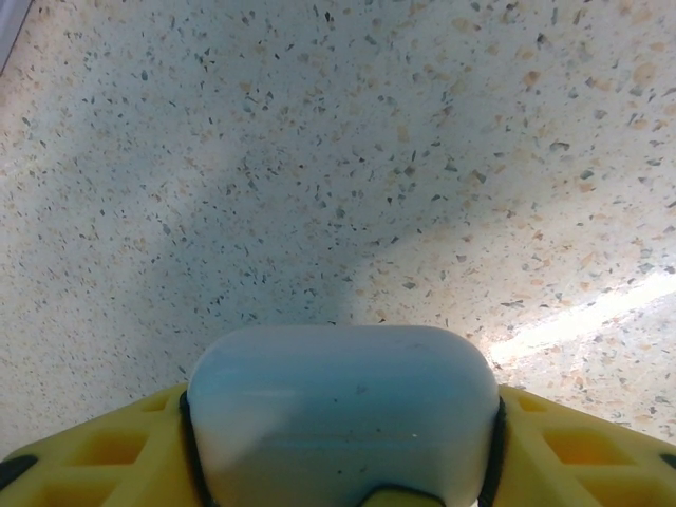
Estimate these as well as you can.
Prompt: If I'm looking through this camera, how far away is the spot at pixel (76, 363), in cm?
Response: Somewhere near 27.1 cm.

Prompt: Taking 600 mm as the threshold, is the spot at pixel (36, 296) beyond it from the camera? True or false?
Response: false

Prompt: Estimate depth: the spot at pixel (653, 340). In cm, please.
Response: Its depth is about 12.2 cm.

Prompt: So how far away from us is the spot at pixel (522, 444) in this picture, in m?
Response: Close to 0.066 m.

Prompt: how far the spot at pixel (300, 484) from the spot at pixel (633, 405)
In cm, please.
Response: 11.9 cm

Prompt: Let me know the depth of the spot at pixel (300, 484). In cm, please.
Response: It's about 7.2 cm away.

